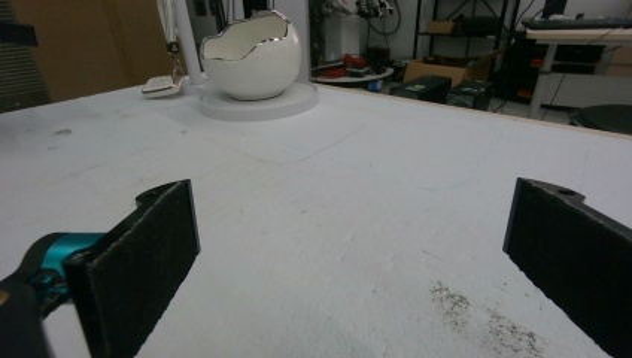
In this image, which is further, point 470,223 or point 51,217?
point 51,217

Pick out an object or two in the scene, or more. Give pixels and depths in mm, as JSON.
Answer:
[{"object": "bowl", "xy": [251, 57], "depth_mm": 378}]

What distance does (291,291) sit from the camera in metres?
0.165

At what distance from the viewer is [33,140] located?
1.233 ft

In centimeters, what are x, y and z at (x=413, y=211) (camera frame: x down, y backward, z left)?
(2.2, -22.1, -6.7)

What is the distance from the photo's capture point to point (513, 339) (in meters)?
0.137

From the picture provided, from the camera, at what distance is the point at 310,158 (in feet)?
0.984

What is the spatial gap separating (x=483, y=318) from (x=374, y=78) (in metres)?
3.069

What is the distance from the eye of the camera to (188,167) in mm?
295

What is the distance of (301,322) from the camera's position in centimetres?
14.9

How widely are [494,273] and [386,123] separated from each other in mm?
233

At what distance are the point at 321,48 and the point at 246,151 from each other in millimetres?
3196

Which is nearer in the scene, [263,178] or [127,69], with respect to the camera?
[263,178]

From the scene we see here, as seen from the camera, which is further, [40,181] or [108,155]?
[108,155]

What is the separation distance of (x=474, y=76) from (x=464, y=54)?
616 mm

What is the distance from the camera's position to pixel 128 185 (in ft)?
0.885

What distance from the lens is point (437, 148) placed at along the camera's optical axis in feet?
1.007

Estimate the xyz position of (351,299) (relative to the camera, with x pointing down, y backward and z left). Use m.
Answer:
(0.059, -0.159, -0.017)
